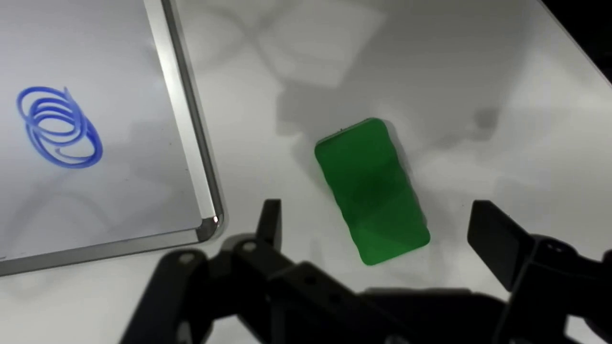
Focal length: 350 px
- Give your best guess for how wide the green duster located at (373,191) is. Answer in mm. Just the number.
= 56
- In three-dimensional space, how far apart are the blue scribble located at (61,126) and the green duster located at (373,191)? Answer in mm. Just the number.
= 246
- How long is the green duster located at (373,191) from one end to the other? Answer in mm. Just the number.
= 106
